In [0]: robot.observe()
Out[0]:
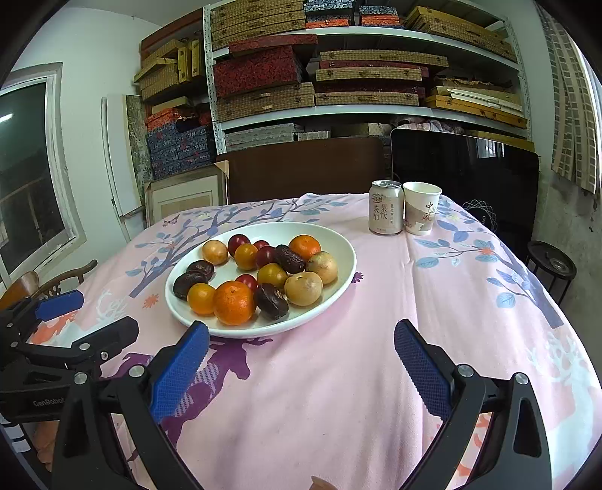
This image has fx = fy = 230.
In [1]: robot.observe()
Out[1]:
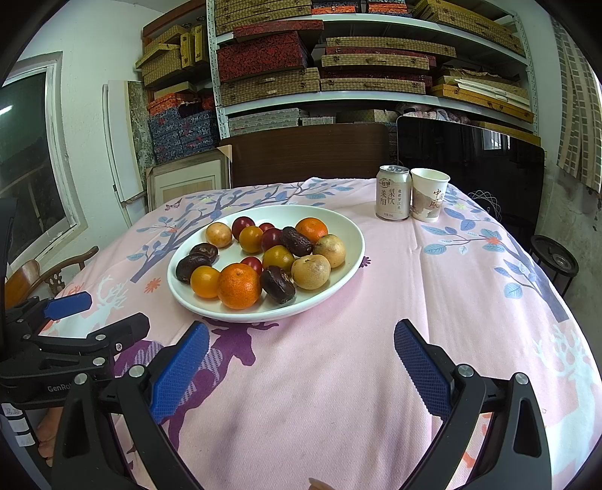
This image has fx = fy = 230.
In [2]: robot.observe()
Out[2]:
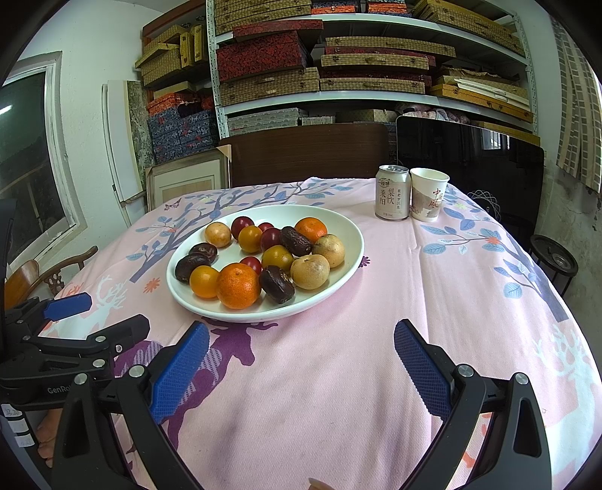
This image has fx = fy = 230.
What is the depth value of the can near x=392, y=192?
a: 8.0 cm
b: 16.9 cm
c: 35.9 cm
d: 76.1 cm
c
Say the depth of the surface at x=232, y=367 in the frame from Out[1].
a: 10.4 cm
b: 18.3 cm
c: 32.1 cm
b
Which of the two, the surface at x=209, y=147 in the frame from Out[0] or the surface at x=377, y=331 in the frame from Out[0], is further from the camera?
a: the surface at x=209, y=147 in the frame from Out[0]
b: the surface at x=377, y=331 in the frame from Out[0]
a
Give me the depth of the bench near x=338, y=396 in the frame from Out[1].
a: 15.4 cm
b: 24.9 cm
a
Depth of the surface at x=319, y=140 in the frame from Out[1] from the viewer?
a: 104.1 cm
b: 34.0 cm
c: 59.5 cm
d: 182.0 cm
a
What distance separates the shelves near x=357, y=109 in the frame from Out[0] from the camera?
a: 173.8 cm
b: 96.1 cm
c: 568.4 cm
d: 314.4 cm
b
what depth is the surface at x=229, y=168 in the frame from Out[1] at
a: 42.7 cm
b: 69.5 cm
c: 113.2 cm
c
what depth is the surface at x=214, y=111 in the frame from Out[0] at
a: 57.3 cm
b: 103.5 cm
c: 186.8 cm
b
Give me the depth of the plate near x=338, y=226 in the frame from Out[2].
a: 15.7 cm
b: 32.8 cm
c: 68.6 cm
b
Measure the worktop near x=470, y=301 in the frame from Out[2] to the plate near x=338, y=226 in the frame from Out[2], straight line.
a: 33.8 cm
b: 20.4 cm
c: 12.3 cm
b
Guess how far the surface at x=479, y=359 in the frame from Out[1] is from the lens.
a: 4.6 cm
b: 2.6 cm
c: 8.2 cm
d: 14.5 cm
d
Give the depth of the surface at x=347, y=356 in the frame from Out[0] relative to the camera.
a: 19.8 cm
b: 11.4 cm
a
